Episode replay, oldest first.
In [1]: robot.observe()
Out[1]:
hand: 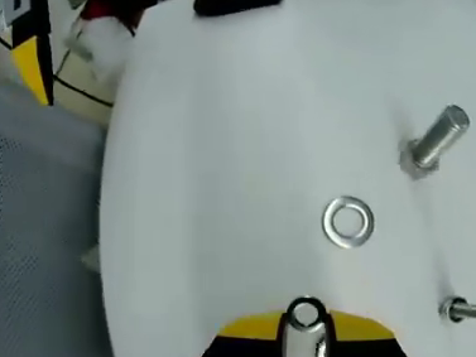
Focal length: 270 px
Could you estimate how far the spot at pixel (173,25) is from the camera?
11.4 inches
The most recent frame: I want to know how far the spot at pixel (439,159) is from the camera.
6.4 inches
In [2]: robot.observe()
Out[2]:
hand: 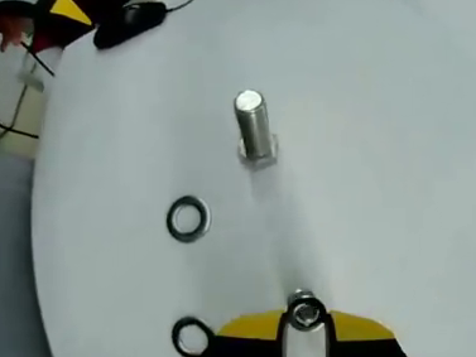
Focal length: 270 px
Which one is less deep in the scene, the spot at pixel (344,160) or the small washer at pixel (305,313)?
the small washer at pixel (305,313)
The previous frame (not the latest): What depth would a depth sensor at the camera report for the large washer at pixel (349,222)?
6.4 inches
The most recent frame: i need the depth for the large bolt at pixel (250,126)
6.3 inches
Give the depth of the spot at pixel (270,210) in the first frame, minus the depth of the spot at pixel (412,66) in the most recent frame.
-1.8 inches
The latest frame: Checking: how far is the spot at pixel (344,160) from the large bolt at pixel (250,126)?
3.3 inches
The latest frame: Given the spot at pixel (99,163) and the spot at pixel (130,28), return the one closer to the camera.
the spot at pixel (99,163)
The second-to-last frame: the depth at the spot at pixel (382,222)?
6.2 inches
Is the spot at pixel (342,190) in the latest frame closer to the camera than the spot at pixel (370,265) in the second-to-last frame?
no
